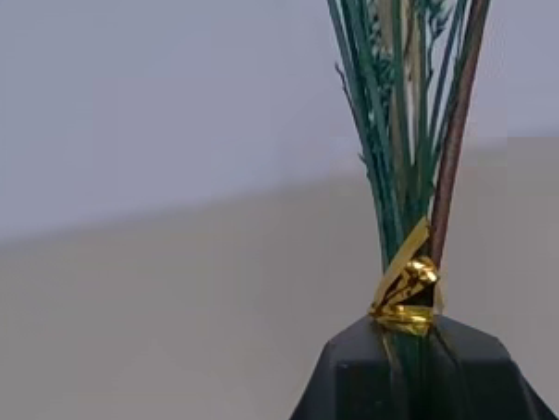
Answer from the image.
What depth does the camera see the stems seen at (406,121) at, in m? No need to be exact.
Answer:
approx. 0.10 m
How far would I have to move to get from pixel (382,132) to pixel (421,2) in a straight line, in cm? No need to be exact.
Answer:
approx. 2 cm
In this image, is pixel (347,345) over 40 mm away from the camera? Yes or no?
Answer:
yes
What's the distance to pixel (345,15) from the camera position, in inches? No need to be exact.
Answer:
approx. 4 in
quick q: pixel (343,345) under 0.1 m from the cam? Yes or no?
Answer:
yes
